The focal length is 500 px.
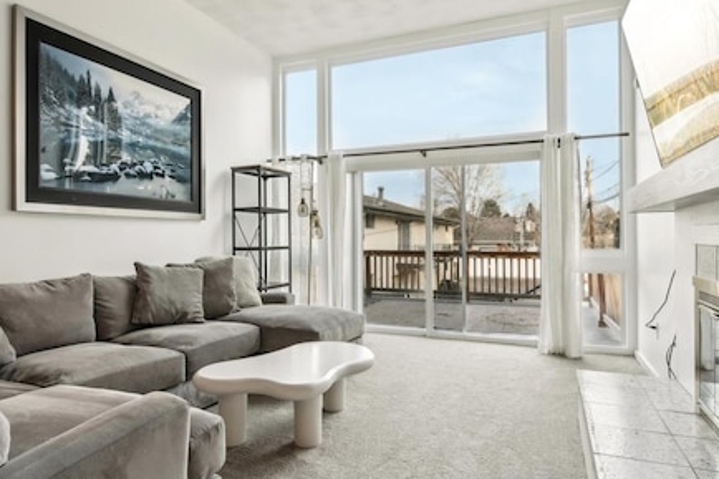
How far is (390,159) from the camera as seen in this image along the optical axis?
518 cm

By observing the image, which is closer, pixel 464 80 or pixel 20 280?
pixel 20 280

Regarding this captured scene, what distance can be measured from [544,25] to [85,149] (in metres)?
3.98

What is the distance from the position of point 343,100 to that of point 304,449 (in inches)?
157

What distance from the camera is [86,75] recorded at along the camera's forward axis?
3310 mm

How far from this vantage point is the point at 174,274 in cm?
342

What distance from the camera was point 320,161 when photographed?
5256 mm

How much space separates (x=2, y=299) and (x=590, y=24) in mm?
4883

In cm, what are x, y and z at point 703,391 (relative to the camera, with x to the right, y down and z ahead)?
(152, 68, 224)

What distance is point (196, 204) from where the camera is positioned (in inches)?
169

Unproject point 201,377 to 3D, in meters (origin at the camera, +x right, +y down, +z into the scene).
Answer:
(-0.75, 0.65, 2.31)

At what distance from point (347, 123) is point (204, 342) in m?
3.22

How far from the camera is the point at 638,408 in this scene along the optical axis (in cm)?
232

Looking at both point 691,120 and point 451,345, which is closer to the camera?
point 691,120

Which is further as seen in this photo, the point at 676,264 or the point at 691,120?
the point at 676,264

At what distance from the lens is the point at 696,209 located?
253 centimetres

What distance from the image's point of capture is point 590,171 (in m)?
4.48

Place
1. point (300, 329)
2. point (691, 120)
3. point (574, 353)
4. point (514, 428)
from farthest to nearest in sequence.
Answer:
point (574, 353) → point (300, 329) → point (514, 428) → point (691, 120)

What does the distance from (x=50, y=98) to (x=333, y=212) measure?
9.01ft

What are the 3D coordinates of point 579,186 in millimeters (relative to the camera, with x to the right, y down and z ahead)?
(1878, -449, 4361)

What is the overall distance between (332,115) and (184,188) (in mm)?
1964

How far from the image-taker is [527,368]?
151 inches

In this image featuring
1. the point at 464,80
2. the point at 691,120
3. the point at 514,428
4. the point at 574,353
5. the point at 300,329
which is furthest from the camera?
the point at 464,80
